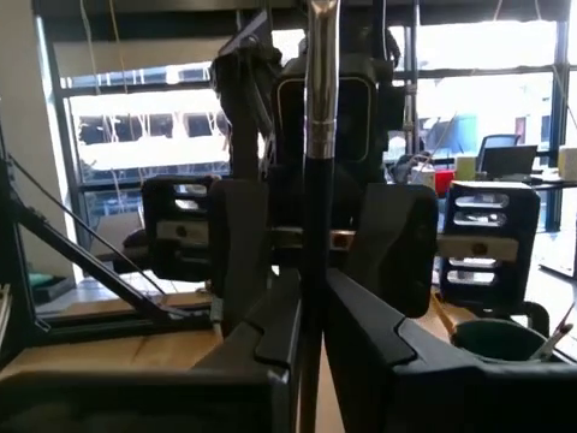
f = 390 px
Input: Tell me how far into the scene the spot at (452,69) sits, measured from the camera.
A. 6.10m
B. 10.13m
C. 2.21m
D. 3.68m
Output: D
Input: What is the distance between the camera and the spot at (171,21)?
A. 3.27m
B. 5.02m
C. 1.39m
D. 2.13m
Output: A
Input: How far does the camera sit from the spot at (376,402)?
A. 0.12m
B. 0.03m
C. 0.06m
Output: C
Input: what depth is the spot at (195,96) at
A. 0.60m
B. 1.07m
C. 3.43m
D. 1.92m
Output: C
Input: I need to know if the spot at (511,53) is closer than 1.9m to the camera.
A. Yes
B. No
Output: B
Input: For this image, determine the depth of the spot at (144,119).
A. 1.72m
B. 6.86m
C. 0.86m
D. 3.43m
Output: D
